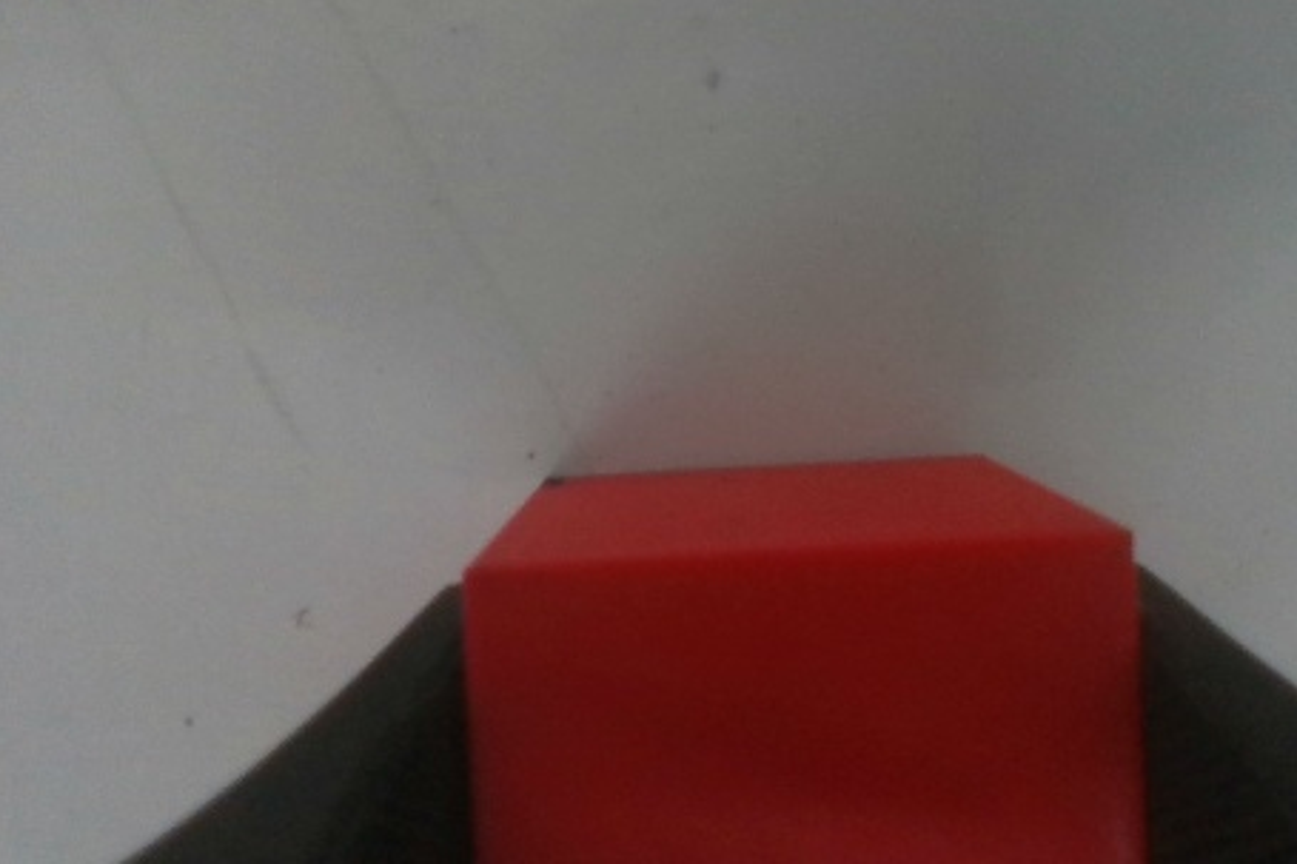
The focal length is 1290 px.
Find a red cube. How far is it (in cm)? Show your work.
Pixel: (805, 654)
Opposite edges: (468, 660), (1135, 660)
Apparent size = 1135 − 468 = 667 px
True size ≈ 5.2 cm
Depth = focal length × true size / apparent size = 1290 × 5.2 / 667 = 10.1 cm
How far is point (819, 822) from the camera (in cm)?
10.3
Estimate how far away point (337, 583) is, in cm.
14.2
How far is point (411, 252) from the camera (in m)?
0.139
